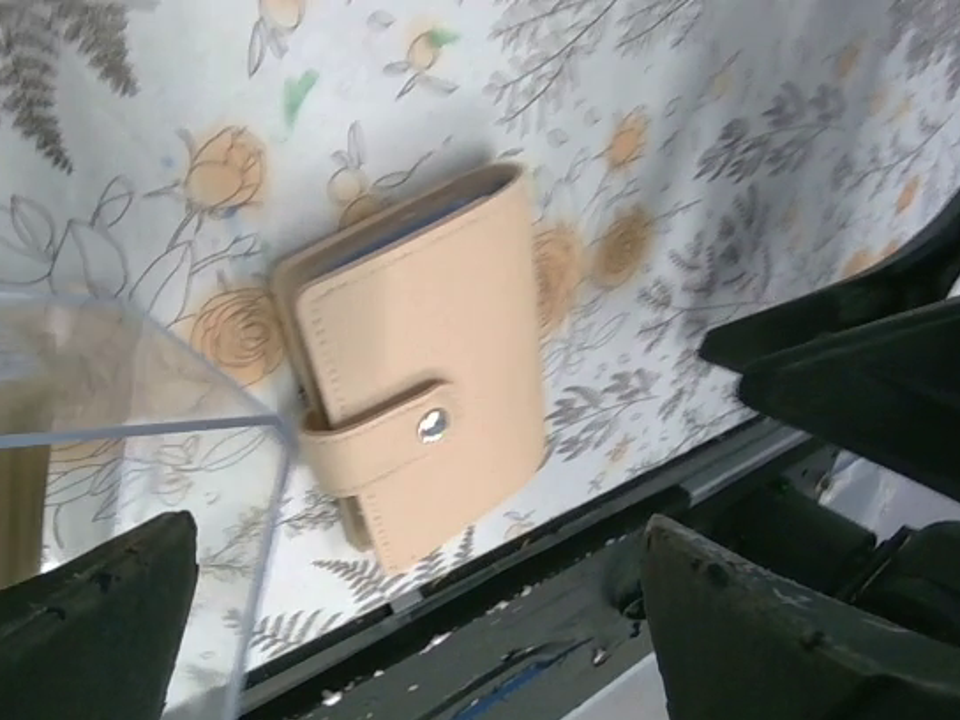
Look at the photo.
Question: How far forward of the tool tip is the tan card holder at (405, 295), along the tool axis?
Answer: Approx. 6.5 cm.

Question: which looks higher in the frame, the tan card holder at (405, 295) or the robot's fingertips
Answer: The tan card holder at (405, 295).

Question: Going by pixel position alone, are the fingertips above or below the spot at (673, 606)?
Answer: Above.

